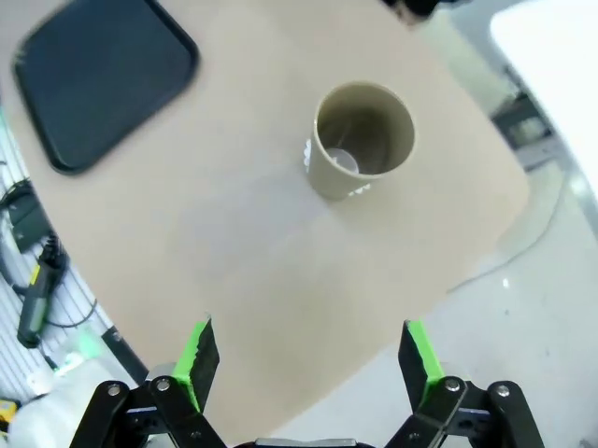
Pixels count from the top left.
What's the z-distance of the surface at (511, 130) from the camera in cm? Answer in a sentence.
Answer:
The range from the camera to the surface at (511, 130) is 130.9 centimetres.
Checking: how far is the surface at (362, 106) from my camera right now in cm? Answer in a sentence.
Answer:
From the viewpoint of this photo, the surface at (362, 106) is 30.0 centimetres away.
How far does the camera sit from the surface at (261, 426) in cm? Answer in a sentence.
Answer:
From the lens, the surface at (261, 426) is about 39.2 centimetres away.
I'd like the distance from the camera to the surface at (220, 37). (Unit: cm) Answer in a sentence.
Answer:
The surface at (220, 37) sits 41.6 centimetres from the camera.
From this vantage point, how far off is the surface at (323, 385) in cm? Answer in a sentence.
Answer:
The distance between the lens and the surface at (323, 385) is 40.2 centimetres.
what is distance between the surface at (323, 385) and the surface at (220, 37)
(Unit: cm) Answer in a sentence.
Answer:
Going straight from the surface at (323, 385) to the surface at (220, 37) covers 49.2 centimetres.
